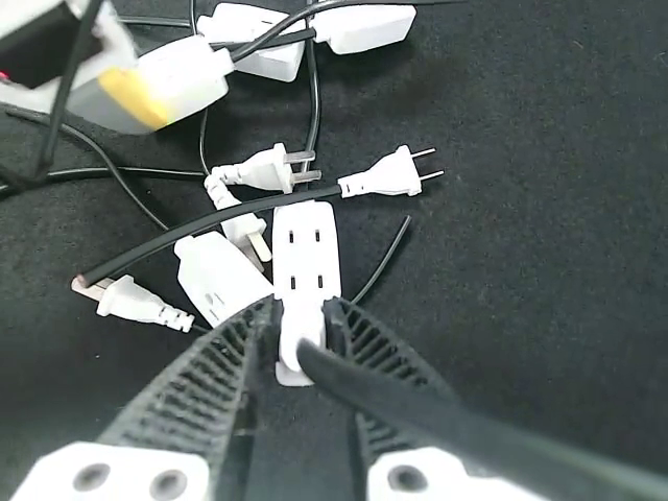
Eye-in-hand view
> How far is the surface at x=289, y=212 from me, looking through this camera?
Options: 37 centimeters | 8 centimeters | 22 centimeters | 13 centimeters
22 centimeters
> More than 30 centimeters between the camera and the surface at x=553, y=419?
Options: Yes | No
No
> From the camera, how far is the surface at x=188, y=149?
Options: 24 centimeters | 37 centimeters | 16 centimeters
24 centimeters
